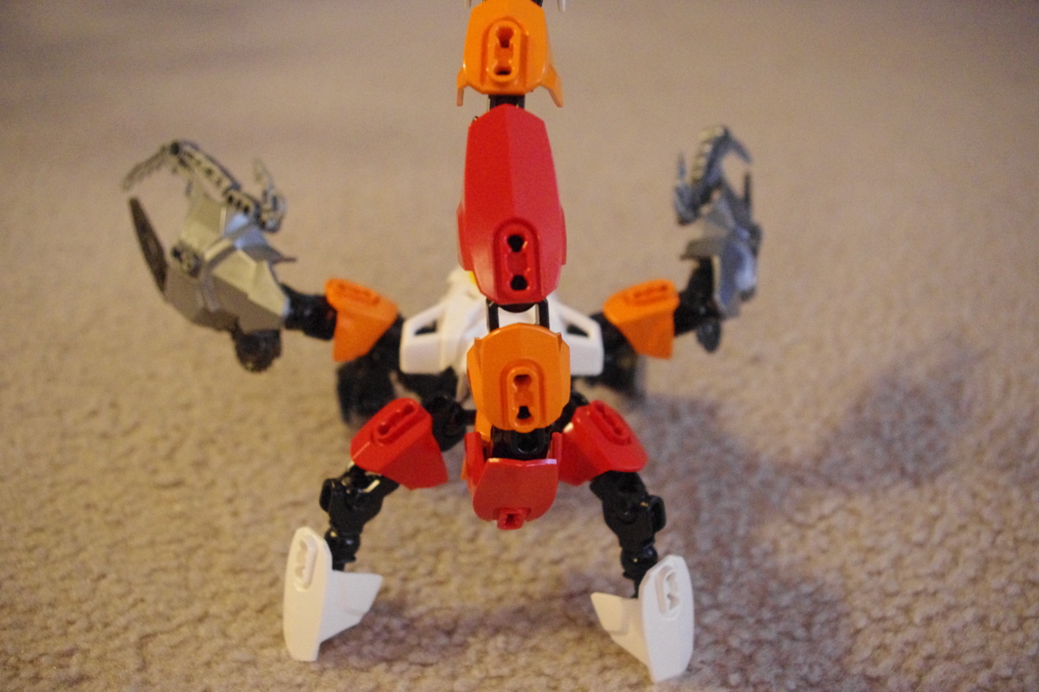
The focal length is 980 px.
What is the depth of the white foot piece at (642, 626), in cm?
27.5
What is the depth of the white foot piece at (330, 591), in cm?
28.2
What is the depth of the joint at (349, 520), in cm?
27.2
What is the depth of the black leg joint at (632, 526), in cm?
26.8
